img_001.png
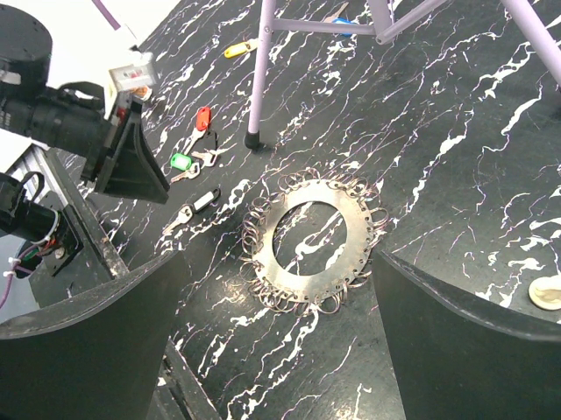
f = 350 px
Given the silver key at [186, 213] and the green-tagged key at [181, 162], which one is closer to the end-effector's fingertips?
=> silver key
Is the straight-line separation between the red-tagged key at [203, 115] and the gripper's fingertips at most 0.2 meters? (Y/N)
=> N
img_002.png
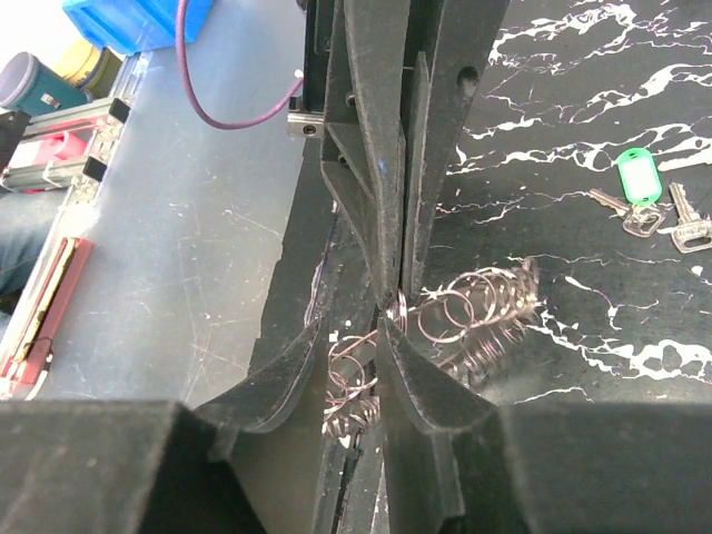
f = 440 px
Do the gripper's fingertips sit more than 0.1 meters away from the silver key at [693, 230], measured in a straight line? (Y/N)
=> Y
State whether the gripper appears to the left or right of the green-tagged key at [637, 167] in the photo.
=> left
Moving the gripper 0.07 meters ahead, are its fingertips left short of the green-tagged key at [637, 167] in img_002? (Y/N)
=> Y
